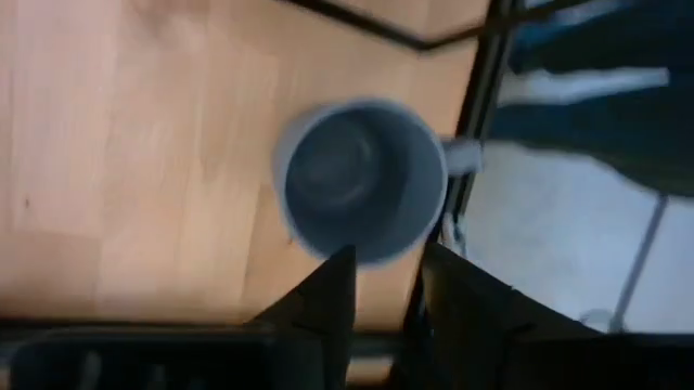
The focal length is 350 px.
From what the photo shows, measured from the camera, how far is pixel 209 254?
251 mm

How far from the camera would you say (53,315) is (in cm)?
22.6

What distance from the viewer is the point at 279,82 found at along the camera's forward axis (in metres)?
0.237

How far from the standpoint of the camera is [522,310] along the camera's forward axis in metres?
0.064

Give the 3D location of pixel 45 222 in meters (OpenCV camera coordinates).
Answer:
(-0.188, 0.015, 0.214)

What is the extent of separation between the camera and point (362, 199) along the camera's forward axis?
26.6 cm

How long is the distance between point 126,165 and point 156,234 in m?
0.049

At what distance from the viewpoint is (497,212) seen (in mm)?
1043

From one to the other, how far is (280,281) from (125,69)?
17.6 cm

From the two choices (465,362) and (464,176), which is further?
(464,176)

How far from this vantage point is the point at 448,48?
0.264 m

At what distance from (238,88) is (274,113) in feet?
0.093

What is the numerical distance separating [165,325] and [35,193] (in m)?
0.118

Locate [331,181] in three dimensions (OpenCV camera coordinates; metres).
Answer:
(-0.014, -0.013, 0.261)

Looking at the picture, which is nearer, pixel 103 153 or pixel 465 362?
pixel 465 362

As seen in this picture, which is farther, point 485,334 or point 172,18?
point 172,18

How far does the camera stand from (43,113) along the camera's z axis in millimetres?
202
